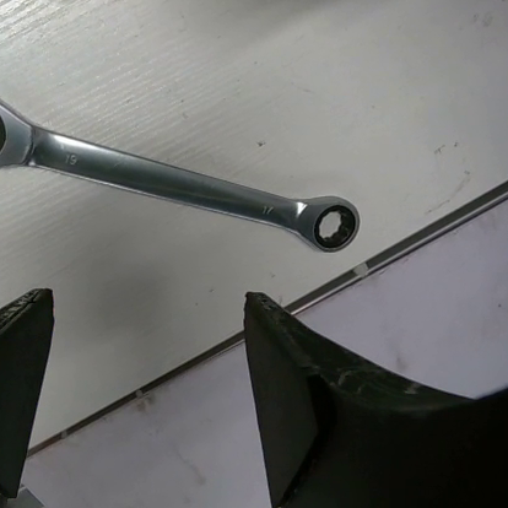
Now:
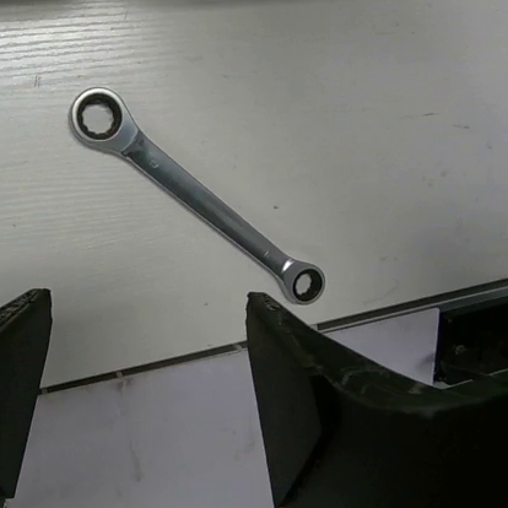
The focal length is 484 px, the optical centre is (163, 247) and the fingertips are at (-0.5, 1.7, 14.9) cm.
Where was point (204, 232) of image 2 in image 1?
[174, 210]
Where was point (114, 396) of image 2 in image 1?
[140, 418]
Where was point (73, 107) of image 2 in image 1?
out of view
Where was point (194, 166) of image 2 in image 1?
[128, 137]
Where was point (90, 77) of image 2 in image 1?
out of view
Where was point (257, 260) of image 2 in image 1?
[255, 220]
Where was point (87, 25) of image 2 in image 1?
out of view
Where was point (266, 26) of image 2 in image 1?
out of view
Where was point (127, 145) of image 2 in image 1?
[25, 152]
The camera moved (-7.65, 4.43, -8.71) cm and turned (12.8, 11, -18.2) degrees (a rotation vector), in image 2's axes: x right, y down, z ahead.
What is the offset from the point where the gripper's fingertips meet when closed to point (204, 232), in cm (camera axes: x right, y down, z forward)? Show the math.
Same point in image 1: (174, 210)
Lens distortion: small
Corrected for the turn = (174, 210) rotated by (-12.8, -11, 18.2) degrees = (75, 308)
Disparity in x = 75 - 204 = -129 px
Pixels from centre = 75 - 163 = -88 px
Depth = (focal length * move right - pixels from centre * move ahead) / disparity = (484 * (-7.65) - (-88) * (-8.71)) / (-129) = (-3702.6 - 766.48) / (-129) = -4469.08 / (-129) = 34.6 cm
Right of the camera = (x - centre x) * depth / focal length = (204 - 163) * 34.6 / 484 = 2.9 cm
Down from the camera = (y - centre y) * depth / focal length = (232 - 247) * 34.6 / 484 = -1.1 cm
Offset = (right, down, depth) - fingertips = (2.9, -1.1, 34.6) - (-0.5, 1.7, 14.9) = (3.4, -2.8, 19.7) cm
Would the fingertips close on that exact spot? no
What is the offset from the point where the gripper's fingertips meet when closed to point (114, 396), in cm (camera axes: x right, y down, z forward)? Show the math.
Same point in image 1: (140, 418)
Lens distortion: small
Corrected for the turn = (140, 418) rotated by (-12.8, -11, 18.2) degrees = (-43, 526)
Disparity in x = -43 - 114 = -157 px
Pixels from centre = -43 - 163 = -206 px
Depth = (focal length * move right - pixels from centre * move ahead) / disparity = (484 * (-7.65) - (-206) * (-8.71)) / (-157) = (-3702.6 - 1794.26) / (-157) = -5496.86 / (-157) = 35.0 cm
Right of the camera = (x - centre x) * depth / focal length = (114 - 163) * 35.0 / 484 = -3.5 cm
Down from the camera = (y - centre y) * depth / focal length = (396 - 247) * 35.0 / 484 = 10.8 cm
Offset = (right, down, depth) - fingertips = (-3.5, 10.8, 35.0) - (-0.5, 1.7, 14.9) = (-3.0, 9.1, 20.1) cm
Would the fingertips close on that exact spot? no
